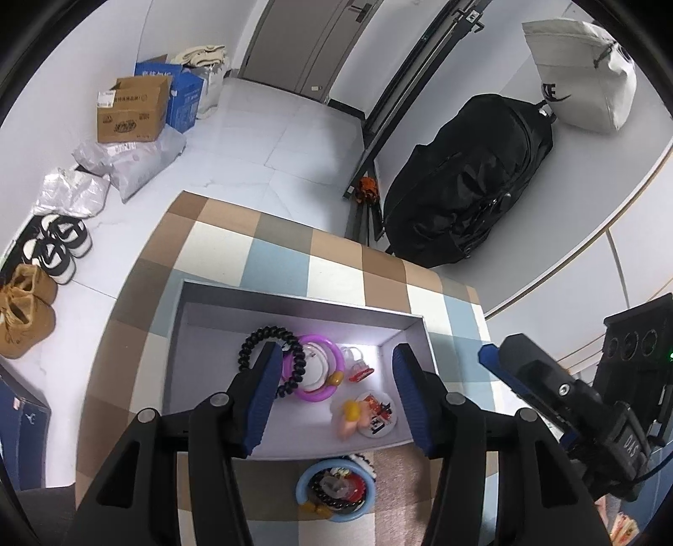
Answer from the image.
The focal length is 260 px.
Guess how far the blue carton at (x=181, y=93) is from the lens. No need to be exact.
69 centimetres
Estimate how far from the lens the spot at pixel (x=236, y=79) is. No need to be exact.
159 centimetres
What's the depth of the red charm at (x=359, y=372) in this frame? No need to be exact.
21 centimetres
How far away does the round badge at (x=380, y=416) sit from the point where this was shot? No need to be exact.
20 centimetres
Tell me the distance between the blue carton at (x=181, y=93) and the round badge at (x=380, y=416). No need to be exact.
123 centimetres
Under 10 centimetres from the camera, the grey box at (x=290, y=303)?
nope
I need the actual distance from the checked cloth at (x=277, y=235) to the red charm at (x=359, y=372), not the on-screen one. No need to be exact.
16 centimetres
